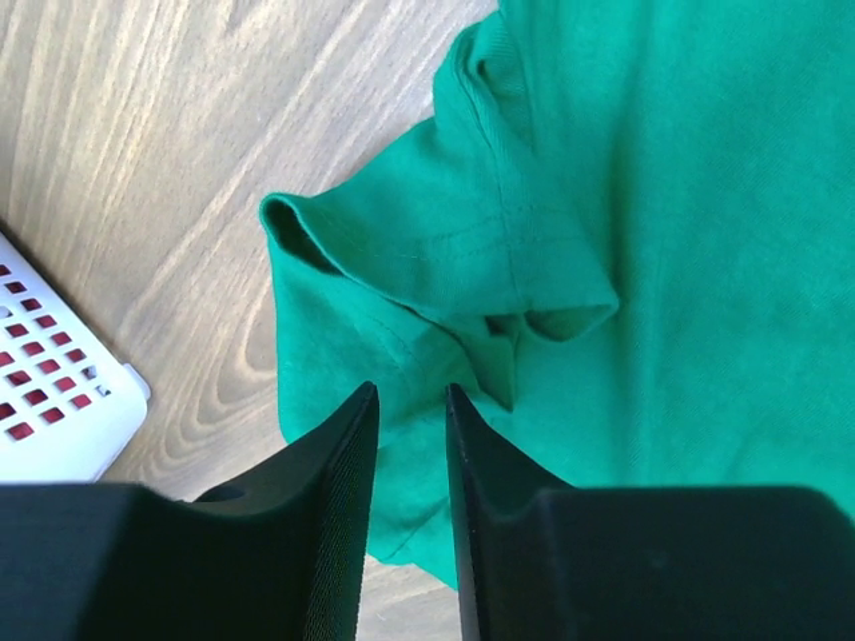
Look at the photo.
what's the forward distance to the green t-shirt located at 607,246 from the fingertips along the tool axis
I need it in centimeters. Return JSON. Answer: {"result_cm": 2.0}
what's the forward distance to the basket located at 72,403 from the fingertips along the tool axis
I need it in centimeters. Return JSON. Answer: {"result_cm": 4.0}
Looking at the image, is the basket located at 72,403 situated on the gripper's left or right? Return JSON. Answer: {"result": "left"}
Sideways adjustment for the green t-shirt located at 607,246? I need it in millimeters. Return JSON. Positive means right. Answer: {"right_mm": 51}
